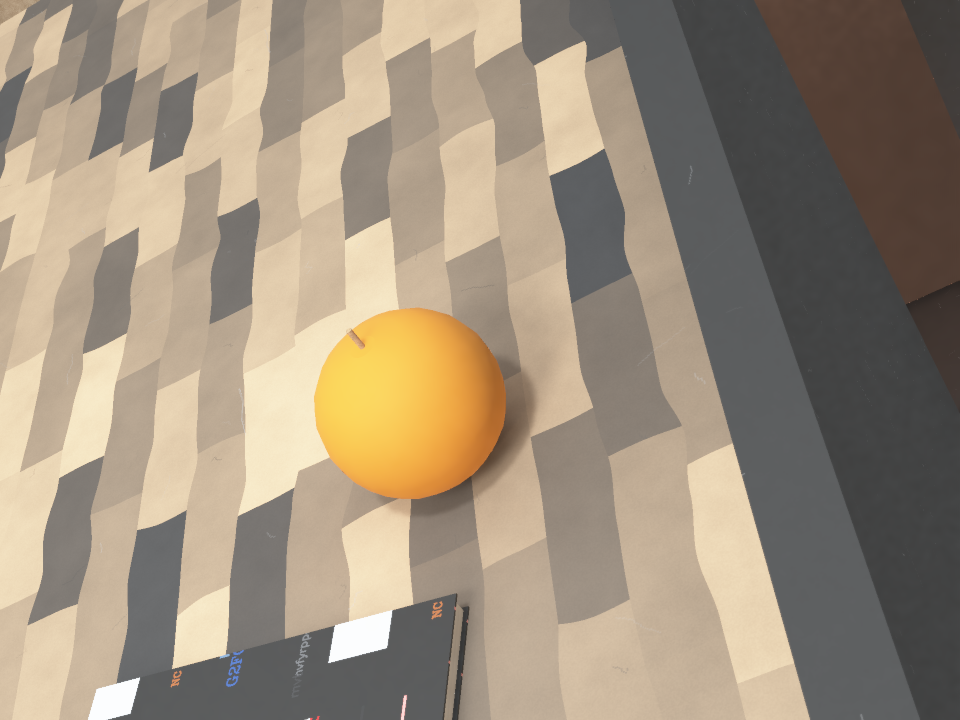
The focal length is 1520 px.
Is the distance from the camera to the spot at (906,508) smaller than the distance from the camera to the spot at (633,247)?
Yes.

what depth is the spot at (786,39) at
Roughly 162.5 cm.

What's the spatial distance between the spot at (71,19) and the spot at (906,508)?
Roughly 96.3 cm.

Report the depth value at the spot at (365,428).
Roughly 58.7 cm.

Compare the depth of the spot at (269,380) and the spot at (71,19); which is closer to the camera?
The spot at (269,380).

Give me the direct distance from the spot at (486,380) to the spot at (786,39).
Roughly 113.2 cm.

